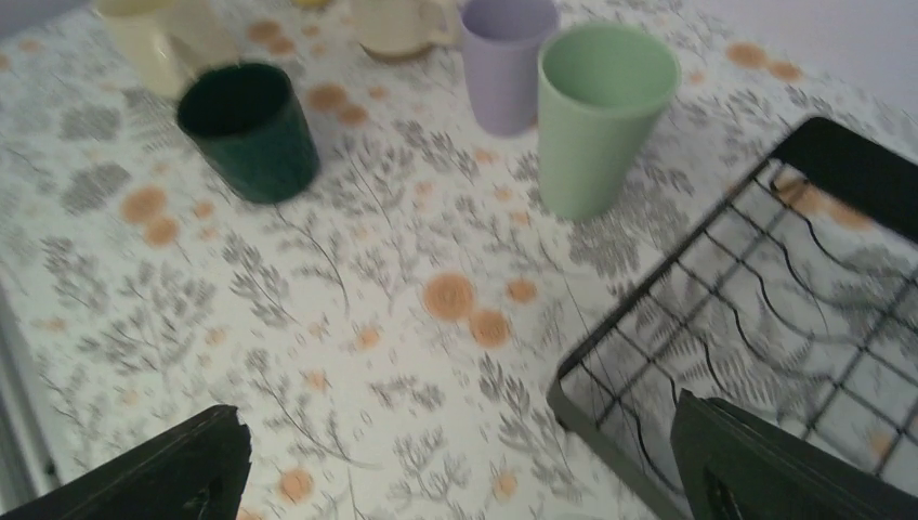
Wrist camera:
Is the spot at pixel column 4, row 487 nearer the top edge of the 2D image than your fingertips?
Nope.
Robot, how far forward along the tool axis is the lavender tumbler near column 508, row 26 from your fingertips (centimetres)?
Something like 37.4 cm.
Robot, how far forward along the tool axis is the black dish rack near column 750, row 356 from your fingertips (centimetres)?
Something like 19.7 cm.
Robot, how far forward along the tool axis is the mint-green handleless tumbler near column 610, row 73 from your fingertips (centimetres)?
Something like 28.8 cm.
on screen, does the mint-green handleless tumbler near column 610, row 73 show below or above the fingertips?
The mint-green handleless tumbler near column 610, row 73 appears above the fingertips in the frame.
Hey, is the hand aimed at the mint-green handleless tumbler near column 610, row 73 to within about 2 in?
Nope
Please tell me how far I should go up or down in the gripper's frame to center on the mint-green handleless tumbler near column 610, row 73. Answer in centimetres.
Move 5.3 cm up.
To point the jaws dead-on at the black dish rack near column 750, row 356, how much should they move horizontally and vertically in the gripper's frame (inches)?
Move the gripper 7.7 in right and 4.9 in down.
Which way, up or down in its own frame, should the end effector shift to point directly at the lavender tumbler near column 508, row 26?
It's up.
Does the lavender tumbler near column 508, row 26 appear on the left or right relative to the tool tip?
Confirmed: right.
